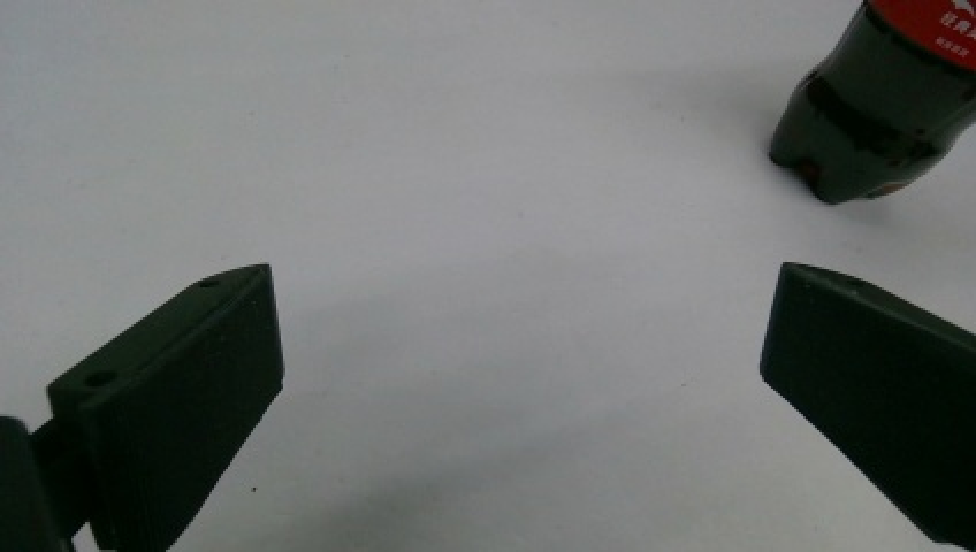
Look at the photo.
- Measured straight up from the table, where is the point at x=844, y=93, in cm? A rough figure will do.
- 4 cm
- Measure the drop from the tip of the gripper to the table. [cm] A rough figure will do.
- 4 cm
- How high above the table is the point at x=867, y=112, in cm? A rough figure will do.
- 4 cm
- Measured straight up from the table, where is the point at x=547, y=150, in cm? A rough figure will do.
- 0 cm
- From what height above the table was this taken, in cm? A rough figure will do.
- 13 cm
